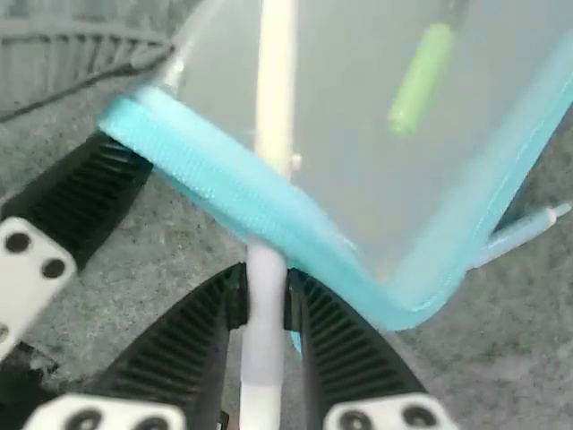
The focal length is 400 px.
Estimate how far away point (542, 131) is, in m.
0.20
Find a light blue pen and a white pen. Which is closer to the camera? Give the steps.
Light blue pen: at (524, 228), depth ≈ 22.7 cm
White pen: at (263, 367), depth ≈ 13.1 cm
Depths: 13.1 < 22.7
Closer to the camera: white pen
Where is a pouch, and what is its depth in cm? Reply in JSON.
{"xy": [358, 133], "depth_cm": 20.3}
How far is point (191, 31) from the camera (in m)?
0.19
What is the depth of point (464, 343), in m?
0.25
